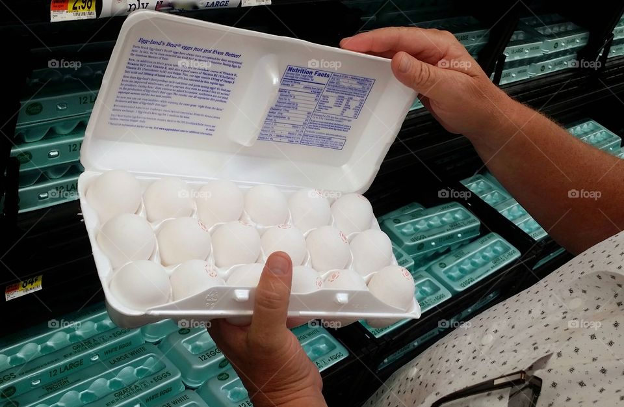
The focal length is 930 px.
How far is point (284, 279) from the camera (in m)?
0.72
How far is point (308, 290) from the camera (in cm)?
79.6
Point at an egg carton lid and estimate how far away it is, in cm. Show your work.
Location: (242, 106)
Edges: (99, 96), (403, 119)
Span in the image = sqrt((403 - 99)^2 + (119 - 96)^2) = 305 px
True span ≈ 27.5 cm
Depth = focal length * true span / span in the image = 930 * 27.5 / 305 = 83.9 cm
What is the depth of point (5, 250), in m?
0.81
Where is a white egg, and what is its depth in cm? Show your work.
Location: (141, 285)
Edges: (110, 285), (170, 285)
Span in the image = 170 - 110 = 60 px
True span ≈ 4.9 cm
Depth = focal length * true span / span in the image = 930 * 4.9 / 60 = 76.0 cm
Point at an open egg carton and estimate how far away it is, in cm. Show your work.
Location: (239, 177)
Edges: (88, 125), (411, 276)
Span in the image = sqrt((411 - 88)^2 + (276 - 125)^2) = 357 px
True span ≈ 31.9 cm
Depth = focal length * true span / span in the image = 930 * 31.9 / 357 = 83.1 cm
